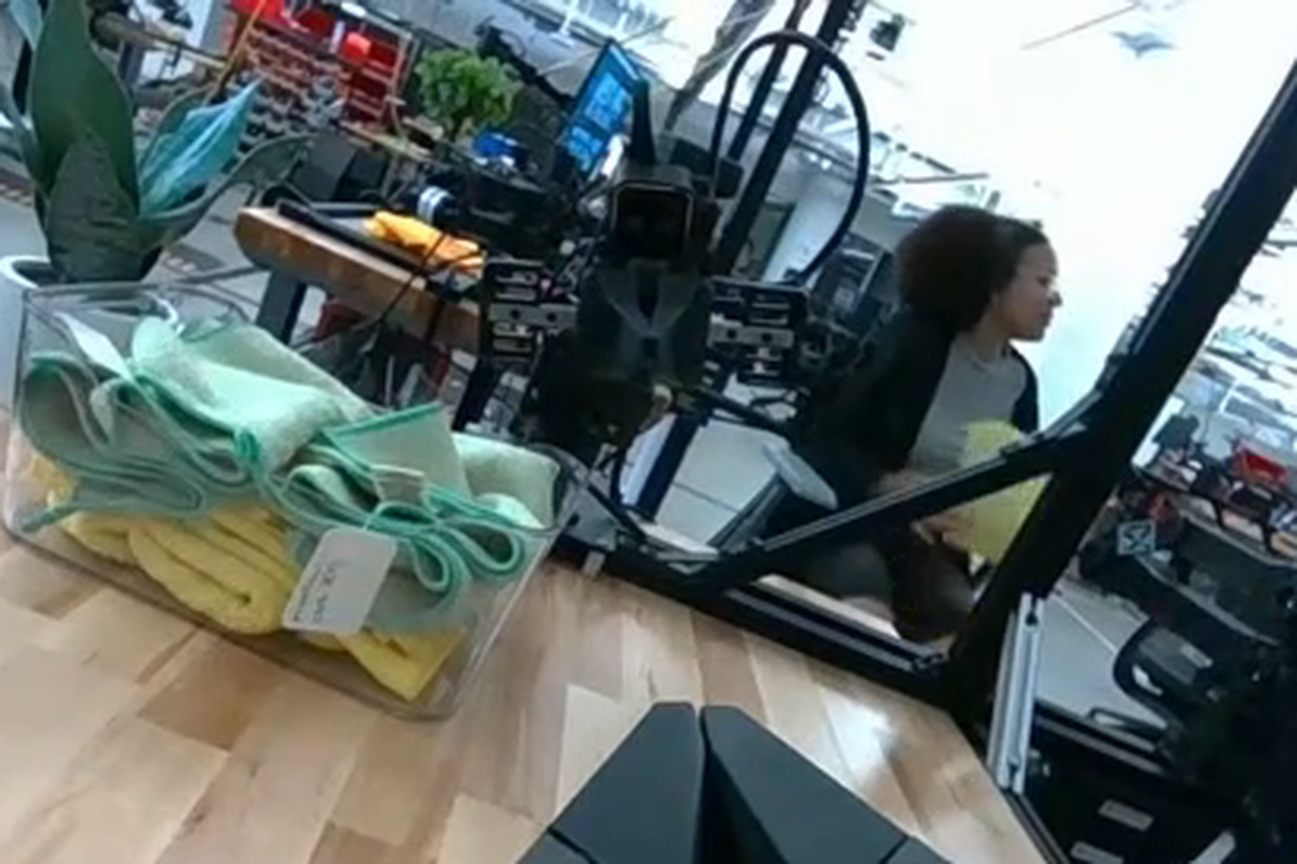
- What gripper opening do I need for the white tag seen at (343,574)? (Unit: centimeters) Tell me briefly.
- About 3.3cm.
